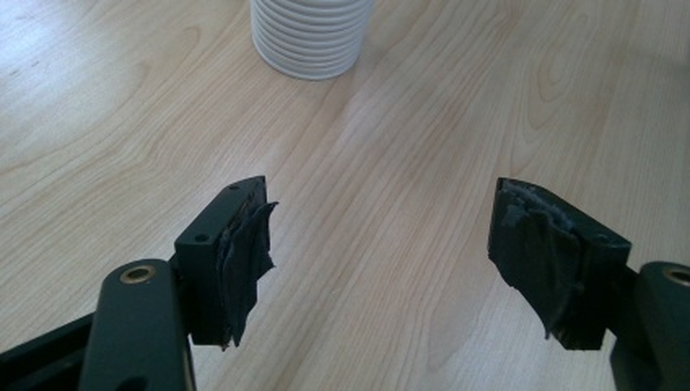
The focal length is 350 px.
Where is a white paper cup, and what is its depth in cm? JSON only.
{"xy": [308, 31], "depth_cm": 19.3}
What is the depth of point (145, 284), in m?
0.064
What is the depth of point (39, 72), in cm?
19.6
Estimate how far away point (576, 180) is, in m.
0.227
